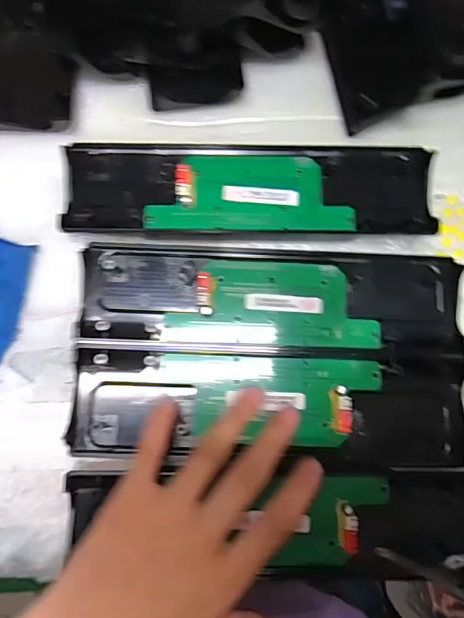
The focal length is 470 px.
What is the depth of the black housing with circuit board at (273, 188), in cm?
32.0
